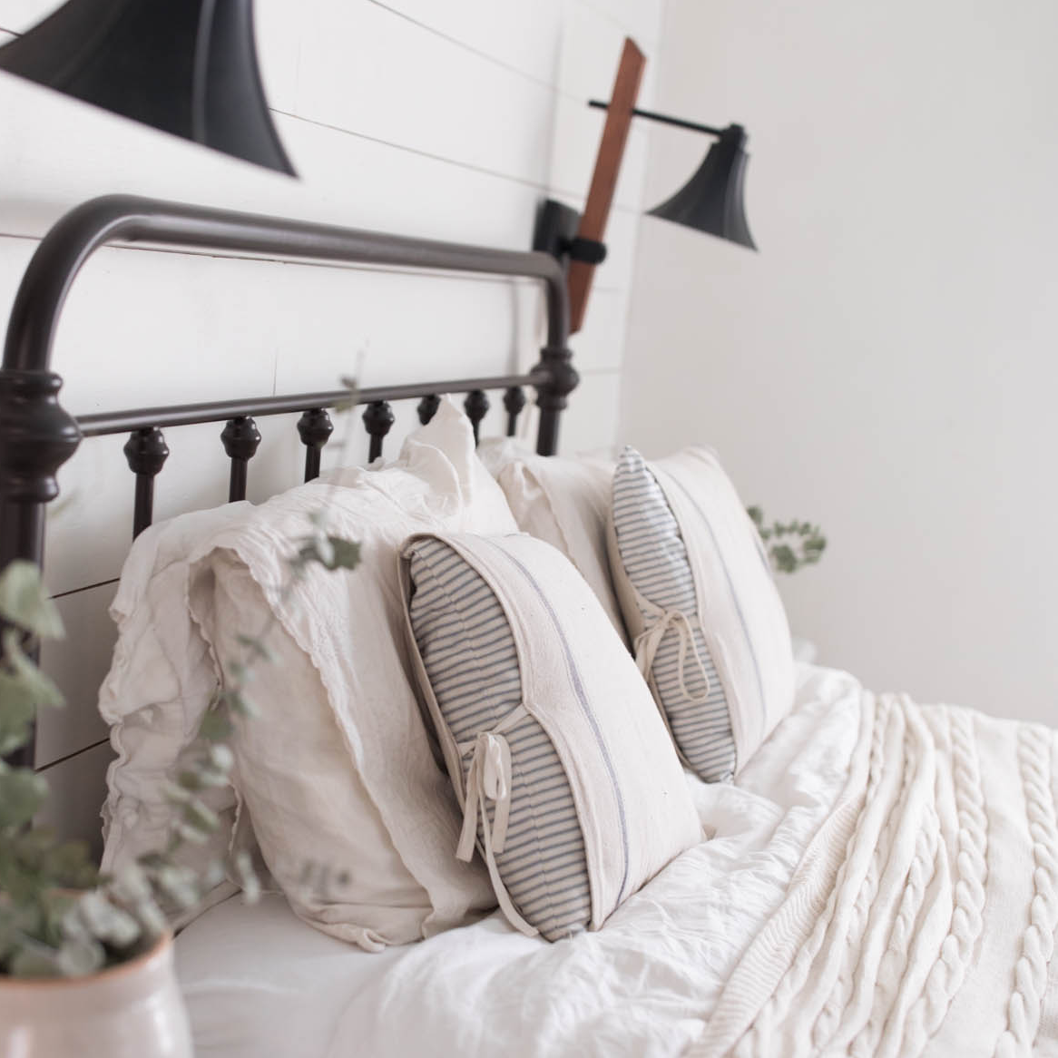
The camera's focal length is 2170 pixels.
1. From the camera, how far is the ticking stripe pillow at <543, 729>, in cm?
approximately 214.8 cm
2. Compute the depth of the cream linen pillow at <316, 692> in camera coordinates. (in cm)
approximately 209.5 cm
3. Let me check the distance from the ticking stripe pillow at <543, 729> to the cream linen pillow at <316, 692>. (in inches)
approximately 9.1 in
